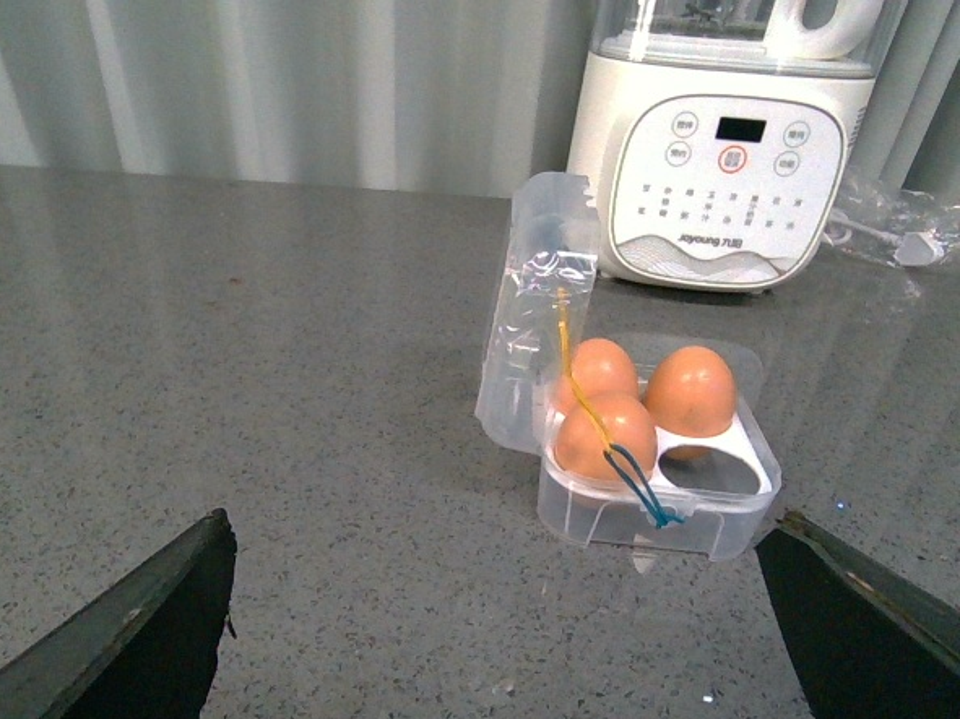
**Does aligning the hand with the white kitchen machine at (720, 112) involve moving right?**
Yes

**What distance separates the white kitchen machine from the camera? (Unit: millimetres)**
Approx. 444mm

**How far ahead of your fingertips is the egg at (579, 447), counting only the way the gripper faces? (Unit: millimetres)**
Approx. 150mm

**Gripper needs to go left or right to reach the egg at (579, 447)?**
Right

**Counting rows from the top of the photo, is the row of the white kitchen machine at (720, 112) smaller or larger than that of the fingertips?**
Smaller

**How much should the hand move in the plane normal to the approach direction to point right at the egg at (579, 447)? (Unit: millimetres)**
Right by 51mm; down by 86mm

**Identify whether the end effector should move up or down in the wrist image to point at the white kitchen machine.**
Up

